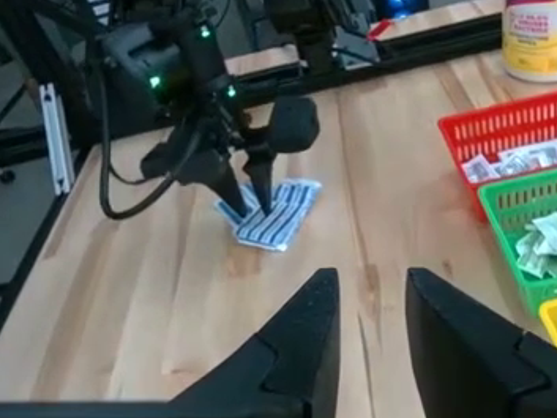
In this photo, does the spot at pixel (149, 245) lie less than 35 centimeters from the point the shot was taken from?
No.
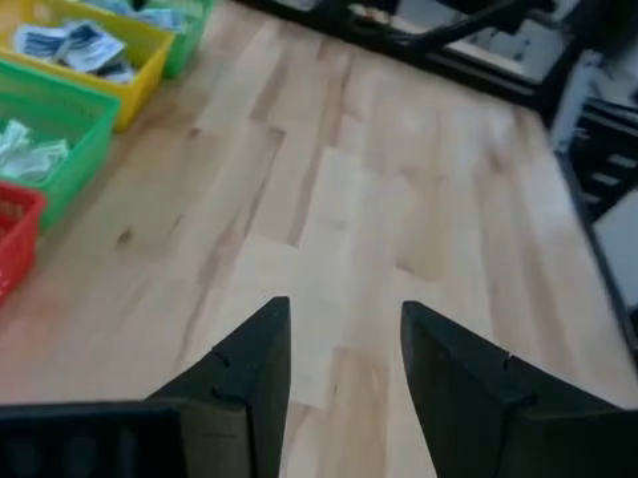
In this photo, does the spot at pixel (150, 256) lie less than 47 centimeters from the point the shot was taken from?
Yes.
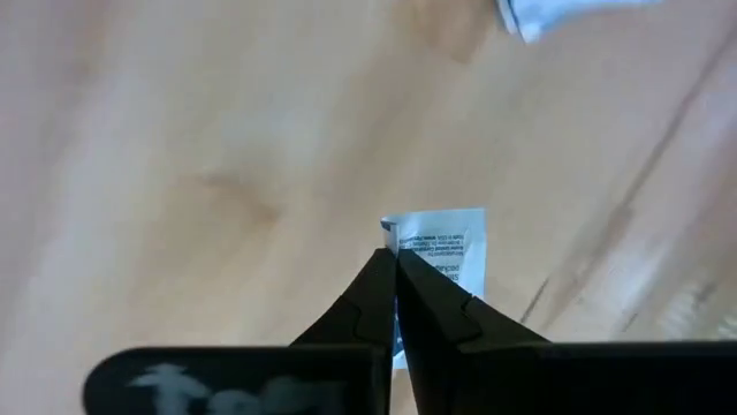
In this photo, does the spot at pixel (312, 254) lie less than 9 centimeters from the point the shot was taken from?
No.
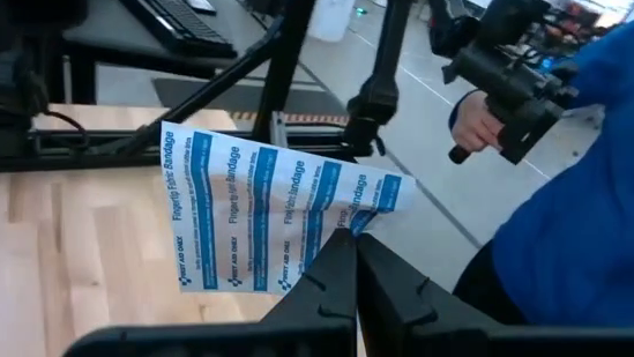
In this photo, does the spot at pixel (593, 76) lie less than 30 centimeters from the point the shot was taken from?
No.
